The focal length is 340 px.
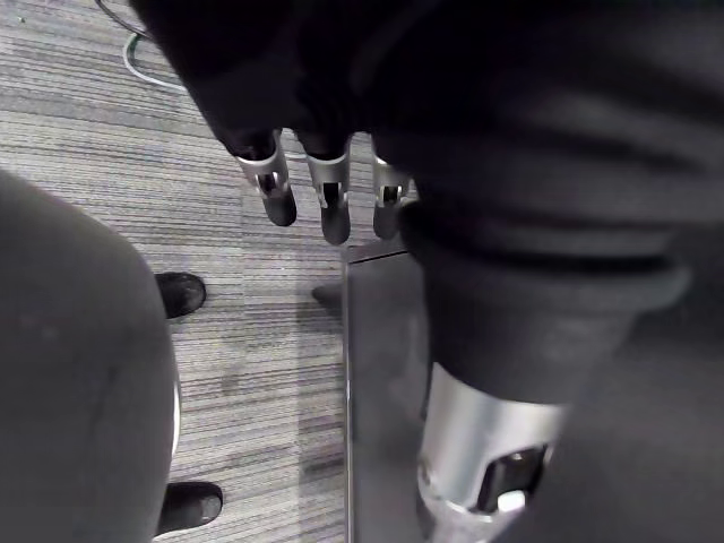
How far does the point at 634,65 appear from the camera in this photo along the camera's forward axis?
42 mm

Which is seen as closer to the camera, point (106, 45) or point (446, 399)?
point (446, 399)

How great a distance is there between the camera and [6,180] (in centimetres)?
12.9

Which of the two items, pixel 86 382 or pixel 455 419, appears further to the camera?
pixel 86 382

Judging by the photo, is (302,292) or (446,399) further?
(302,292)

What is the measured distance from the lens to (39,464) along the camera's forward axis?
10.7 centimetres

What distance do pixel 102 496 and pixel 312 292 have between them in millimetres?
460

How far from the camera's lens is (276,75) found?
6.4 centimetres

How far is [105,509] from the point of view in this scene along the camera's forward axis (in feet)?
0.441

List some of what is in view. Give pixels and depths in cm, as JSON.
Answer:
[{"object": "grey floor", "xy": [259, 339], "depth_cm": 55.2}]

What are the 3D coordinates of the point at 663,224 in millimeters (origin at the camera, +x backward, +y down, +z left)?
(-54, -9, -46)

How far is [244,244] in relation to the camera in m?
0.546

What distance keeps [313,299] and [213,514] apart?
355mm

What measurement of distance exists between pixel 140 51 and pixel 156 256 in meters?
0.309

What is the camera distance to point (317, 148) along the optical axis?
0.101m

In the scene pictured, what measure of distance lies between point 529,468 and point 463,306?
51 millimetres

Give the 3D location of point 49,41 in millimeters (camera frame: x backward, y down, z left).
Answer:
(-468, -335, 451)

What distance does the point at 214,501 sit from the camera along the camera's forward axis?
0.516m
